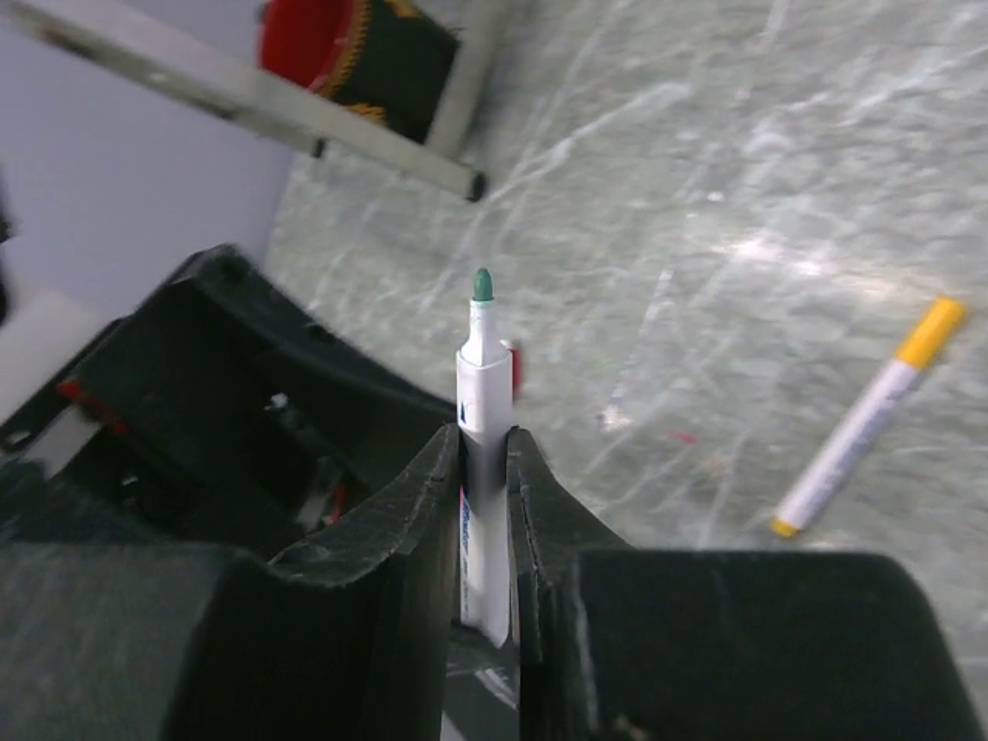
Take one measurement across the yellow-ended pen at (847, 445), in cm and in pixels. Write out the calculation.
Real size ≈ 12.3 cm
Opposite edges: (779, 535), (957, 301)
Size in pixels = √((957 - 779)² + (535 - 301)²) = 294 px
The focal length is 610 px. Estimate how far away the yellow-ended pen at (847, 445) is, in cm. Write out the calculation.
Distance = focal length · real size / size in pixels = 610 · 12.3 / 294 = 25.5 cm
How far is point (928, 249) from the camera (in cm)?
25.6
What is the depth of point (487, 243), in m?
0.45
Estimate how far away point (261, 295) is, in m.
0.19
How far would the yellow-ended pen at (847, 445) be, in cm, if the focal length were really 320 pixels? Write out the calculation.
Distance = focal length · real size / size in pixels = 320 · 12.3 / 294 = 13.4 cm
